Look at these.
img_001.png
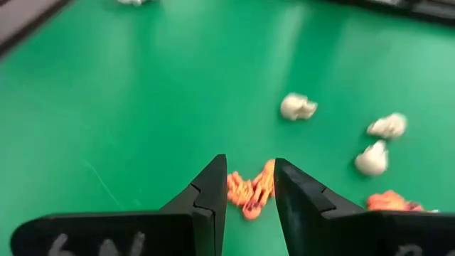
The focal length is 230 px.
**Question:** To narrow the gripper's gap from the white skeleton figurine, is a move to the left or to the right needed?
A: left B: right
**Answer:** B: right

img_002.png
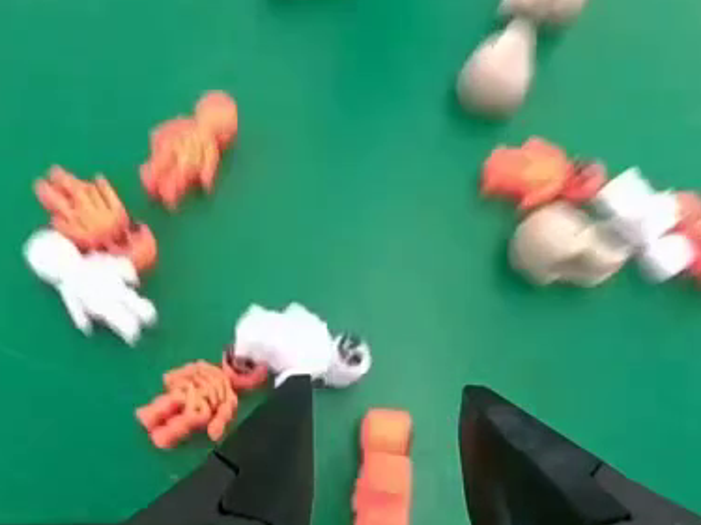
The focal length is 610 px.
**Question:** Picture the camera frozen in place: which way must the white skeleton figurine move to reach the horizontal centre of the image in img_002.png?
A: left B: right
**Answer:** B: right

